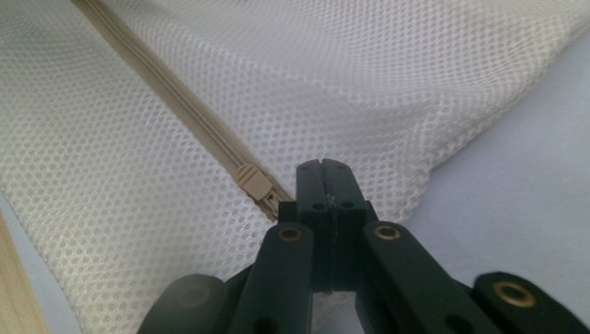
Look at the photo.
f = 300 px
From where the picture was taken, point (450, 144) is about 125 millimetres away.
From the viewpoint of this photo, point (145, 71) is 171 millimetres away.
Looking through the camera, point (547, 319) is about 49 millimetres away.
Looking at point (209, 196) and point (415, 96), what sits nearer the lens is point (209, 196).
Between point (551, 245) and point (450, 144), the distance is 57 millimetres.
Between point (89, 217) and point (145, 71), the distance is 90 millimetres.
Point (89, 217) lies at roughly 120 millimetres from the camera.
